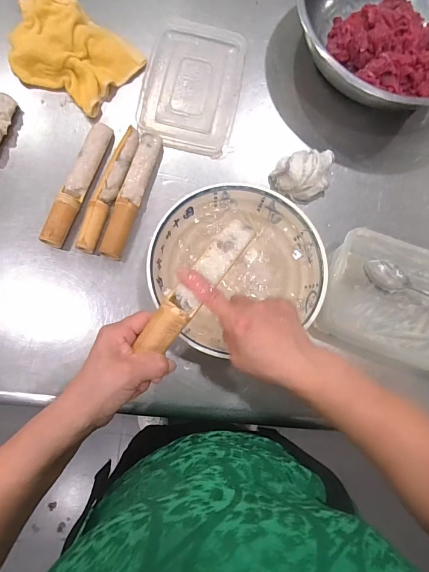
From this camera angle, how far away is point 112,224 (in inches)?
19.70

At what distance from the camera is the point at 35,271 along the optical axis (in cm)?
51.2

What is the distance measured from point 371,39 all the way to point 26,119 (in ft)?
1.867

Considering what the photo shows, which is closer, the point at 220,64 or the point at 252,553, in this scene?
the point at 252,553

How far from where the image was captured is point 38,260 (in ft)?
1.689

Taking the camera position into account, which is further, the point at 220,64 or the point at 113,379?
the point at 220,64

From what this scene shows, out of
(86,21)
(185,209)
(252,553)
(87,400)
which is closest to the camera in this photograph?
(252,553)

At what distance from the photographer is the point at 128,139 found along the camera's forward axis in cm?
53.1

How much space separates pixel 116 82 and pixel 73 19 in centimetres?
11.2

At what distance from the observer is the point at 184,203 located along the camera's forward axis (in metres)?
0.457

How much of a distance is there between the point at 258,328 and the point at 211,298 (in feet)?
0.181

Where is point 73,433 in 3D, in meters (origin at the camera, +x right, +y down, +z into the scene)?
(-0.122, 0.128, 0.313)

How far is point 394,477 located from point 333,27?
70.2cm

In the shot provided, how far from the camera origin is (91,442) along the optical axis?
46.47 inches

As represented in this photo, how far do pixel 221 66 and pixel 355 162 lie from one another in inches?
10.73

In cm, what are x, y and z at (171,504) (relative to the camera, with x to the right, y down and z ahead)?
(-3.0, 15.4, 25.5)

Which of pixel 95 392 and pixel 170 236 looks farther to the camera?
pixel 170 236

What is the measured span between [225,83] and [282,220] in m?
0.285

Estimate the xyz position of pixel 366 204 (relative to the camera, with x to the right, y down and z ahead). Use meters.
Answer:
(0.244, -0.132, 0.583)

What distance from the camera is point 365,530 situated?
23.8 cm

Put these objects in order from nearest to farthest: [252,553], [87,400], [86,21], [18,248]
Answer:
1. [252,553]
2. [87,400]
3. [18,248]
4. [86,21]

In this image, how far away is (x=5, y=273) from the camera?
50.9cm

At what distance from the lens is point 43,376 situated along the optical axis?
19.16 inches
